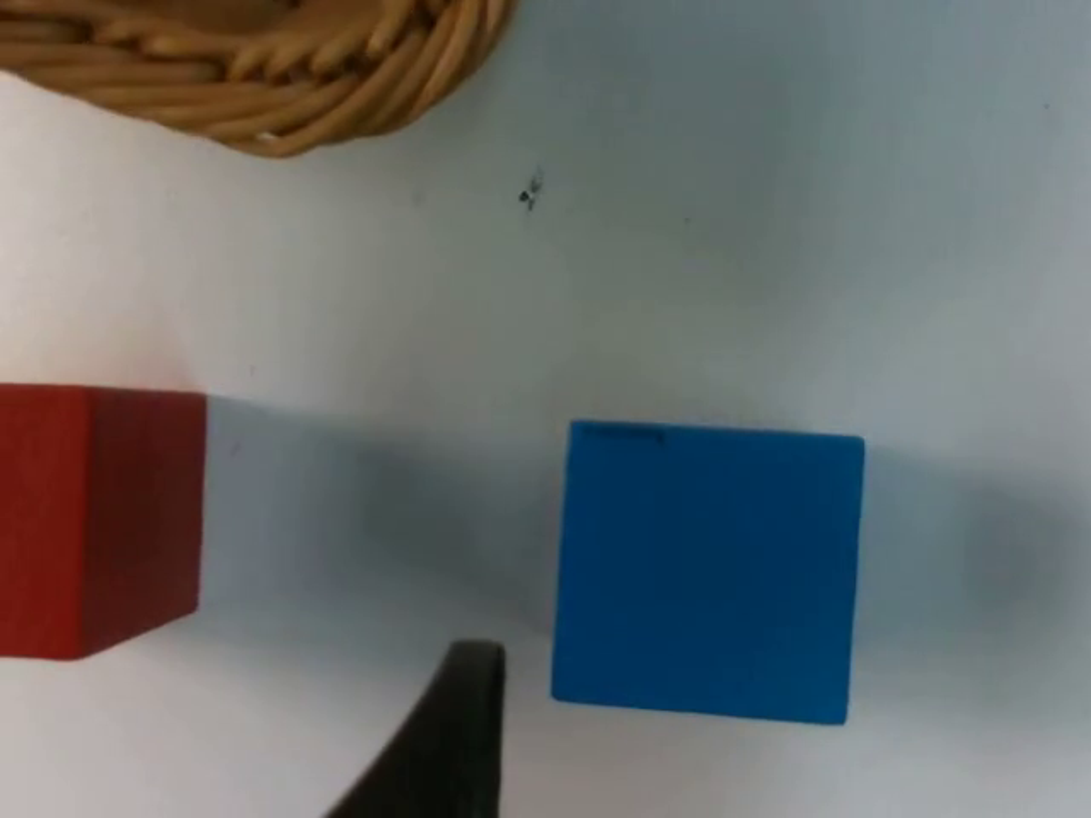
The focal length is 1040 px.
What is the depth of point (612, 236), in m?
0.23
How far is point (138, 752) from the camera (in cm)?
23.9
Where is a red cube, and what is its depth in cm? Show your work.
Position in the image: (99, 464)
Edges: (103, 389), (103, 648)
Apparent size = 648 - 389 = 259 px
True size ≈ 4.8 cm
Depth = focal length × true size / apparent size = 1040 × 4.8 / 259 = 19.3 cm
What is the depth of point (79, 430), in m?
0.19
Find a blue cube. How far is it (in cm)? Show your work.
Position in the image: (706, 595)
Edges: (562, 561), (854, 581)
Apparent size = √((854 - 562)² + (581 - 561)²) = 293 px
True size ≈ 4.9 cm
Depth = focal length × true size / apparent size = 1040 × 4.9 / 293 = 17.4 cm
